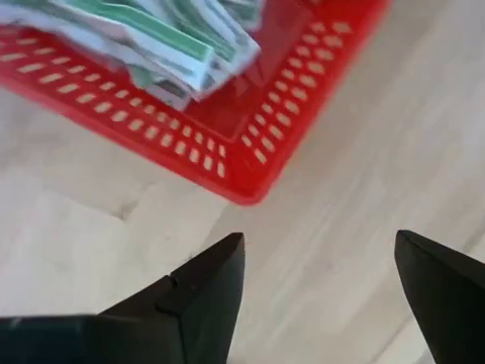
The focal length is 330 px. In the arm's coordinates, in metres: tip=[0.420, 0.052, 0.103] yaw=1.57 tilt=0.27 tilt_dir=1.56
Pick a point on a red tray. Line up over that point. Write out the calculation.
Red tray: pixel (264, 120)
Where the gripper would land: (260, 161)
Error right in the picture ≈ -0.001 m
Error up in the picture ≈ 0.028 m
Picture right, in the arm's axes = (cos(yaw), sin(yaw)) = (cos(1.57), sin(1.57)) = (0.001, 1.000)
Picture up, in the arm's axes = (-sin(yaw), cos(yaw)) = (-1.000, 0.001)
Move = error right · picture right + error up · picture up = -0.001 · (0.001, 1.000) + 0.028 · (-1.000, 0.001) = (-0.028, -0.001) m
New position = tip + move = (0.420, 0.052) + (-0.028, -0.001) = (0.392, 0.051) m
Distance to move = √((-0.028)² + (-0.001)²) = 0.028 m
Already lined up (within 0.02 m)? 0.028 ≥ 0.02, so no
